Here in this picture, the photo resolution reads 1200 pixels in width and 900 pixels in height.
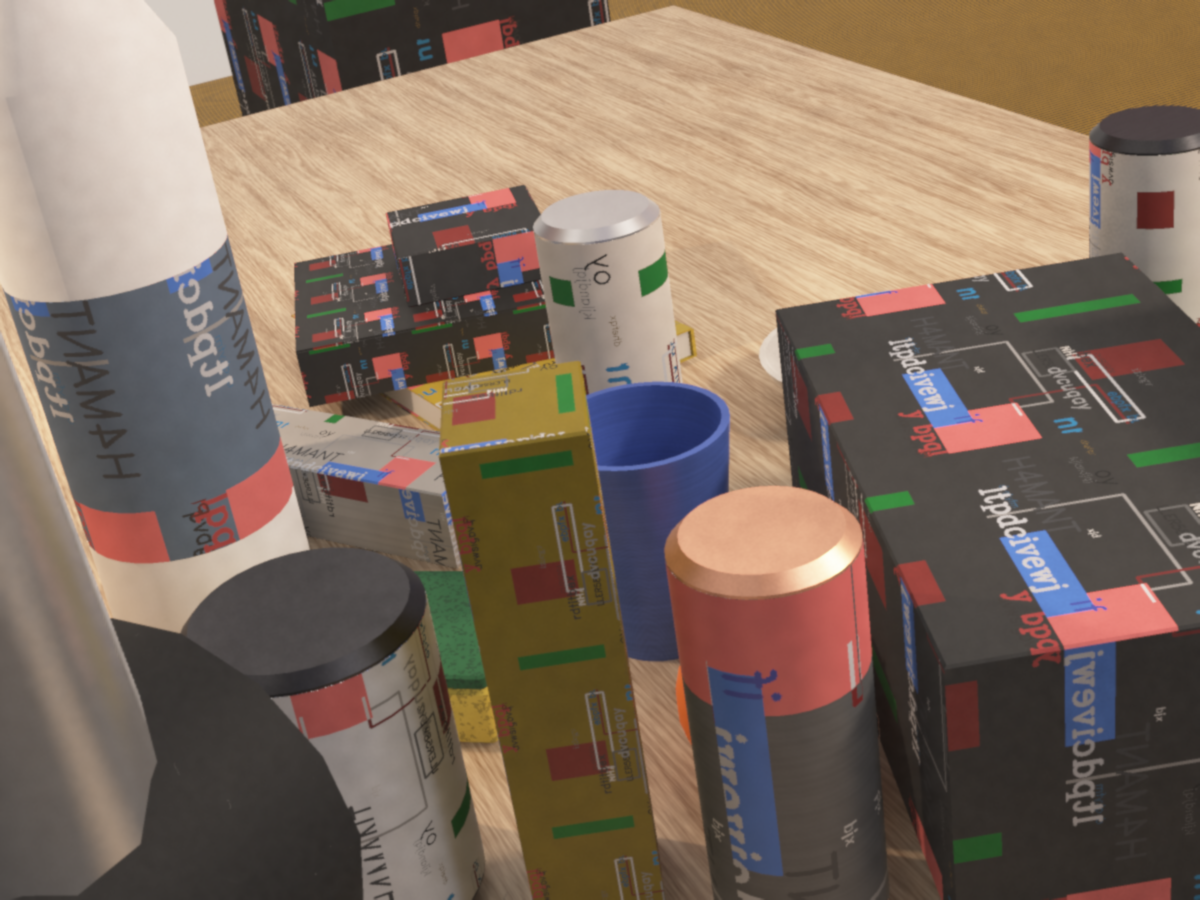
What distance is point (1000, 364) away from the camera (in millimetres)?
579

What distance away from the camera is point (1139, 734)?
446mm

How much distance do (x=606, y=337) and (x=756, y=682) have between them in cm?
27.1

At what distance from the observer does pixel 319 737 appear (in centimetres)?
45.9

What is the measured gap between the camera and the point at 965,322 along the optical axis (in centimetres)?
61.3

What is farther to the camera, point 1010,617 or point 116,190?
point 116,190

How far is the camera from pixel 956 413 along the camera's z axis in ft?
1.810

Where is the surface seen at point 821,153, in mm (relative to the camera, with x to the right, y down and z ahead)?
(150, -200, 1110)

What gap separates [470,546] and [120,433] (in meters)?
0.255

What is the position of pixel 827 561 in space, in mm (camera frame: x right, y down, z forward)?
(58, 29, 422)

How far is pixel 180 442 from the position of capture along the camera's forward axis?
0.639m

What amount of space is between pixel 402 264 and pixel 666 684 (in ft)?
1.027

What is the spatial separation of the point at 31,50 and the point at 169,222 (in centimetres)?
7.7

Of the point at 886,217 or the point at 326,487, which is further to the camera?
the point at 886,217

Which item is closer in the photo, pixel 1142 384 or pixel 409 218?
pixel 1142 384

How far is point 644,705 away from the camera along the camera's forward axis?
0.599m

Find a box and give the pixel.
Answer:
(550, 630)

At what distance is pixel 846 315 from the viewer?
2.078 ft
